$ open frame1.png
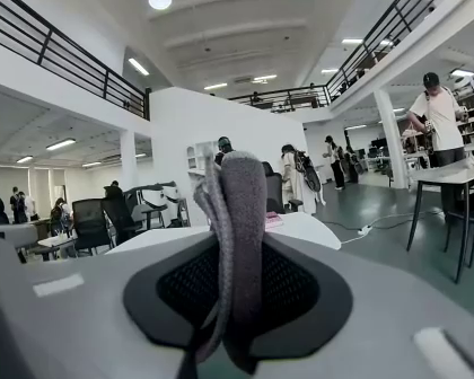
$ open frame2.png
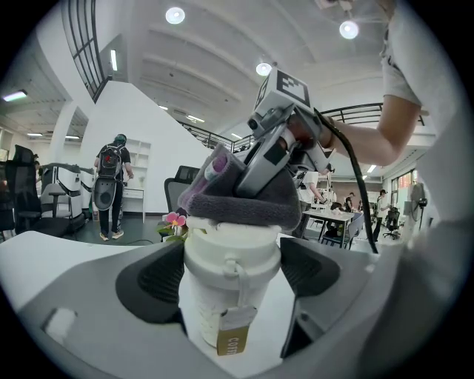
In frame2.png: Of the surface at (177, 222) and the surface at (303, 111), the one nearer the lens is the surface at (303, 111).
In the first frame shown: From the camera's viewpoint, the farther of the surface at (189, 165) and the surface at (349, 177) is the surface at (349, 177).
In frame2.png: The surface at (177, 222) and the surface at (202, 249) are 0.23 meters apart.
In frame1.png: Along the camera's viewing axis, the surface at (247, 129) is 3.90 meters out.
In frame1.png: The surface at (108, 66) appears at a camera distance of 2.78 meters.
